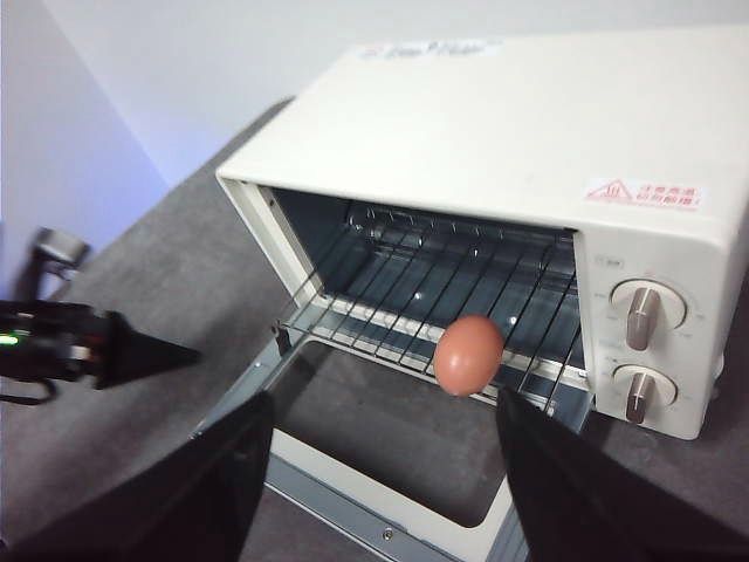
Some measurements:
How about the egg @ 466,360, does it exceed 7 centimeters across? no
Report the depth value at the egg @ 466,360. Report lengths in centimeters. Roughly 36.7 centimeters.
